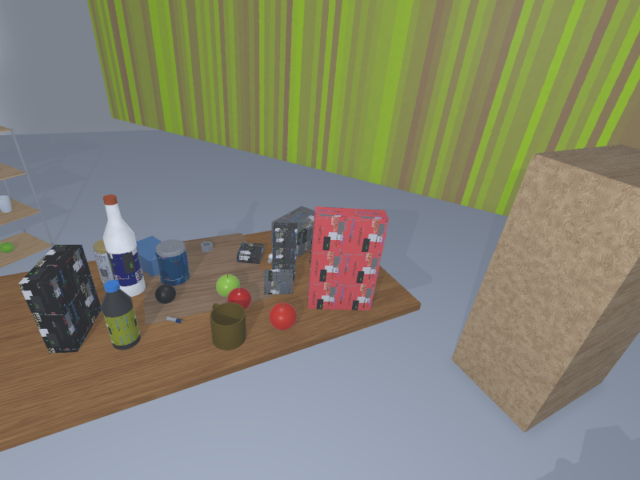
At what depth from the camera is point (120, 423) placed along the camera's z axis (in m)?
1.368

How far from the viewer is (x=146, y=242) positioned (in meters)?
1.169

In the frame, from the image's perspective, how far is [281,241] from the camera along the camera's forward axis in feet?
3.521

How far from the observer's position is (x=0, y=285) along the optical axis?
40.36 inches

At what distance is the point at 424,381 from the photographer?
5.440 feet

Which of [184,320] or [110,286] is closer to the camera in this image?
[110,286]

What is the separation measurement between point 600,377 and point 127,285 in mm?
2040

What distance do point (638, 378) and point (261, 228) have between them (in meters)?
2.438

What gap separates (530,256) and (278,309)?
98.4 centimetres

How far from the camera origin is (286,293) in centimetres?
109.4

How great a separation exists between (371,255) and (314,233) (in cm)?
17.2

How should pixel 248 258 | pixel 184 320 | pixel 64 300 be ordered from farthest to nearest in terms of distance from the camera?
pixel 248 258 → pixel 184 320 → pixel 64 300

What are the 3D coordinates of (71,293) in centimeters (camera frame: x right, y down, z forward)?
(-57.9, 12.4, 82.1)

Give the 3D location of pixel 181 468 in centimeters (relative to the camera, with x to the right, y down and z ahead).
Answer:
(-49.3, 81.1, 125.0)

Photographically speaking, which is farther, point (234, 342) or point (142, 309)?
point (142, 309)

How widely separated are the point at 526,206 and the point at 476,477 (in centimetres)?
102.3

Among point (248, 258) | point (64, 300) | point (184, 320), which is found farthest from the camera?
point (248, 258)

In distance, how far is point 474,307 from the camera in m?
1.591

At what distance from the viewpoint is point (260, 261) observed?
1.234 metres

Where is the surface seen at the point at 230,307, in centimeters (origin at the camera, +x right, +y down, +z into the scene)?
(-23.7, 17.8, 92.7)

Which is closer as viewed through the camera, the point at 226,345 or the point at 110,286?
the point at 110,286

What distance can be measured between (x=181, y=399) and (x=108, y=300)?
2.842 feet

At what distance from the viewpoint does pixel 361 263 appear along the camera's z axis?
972 millimetres
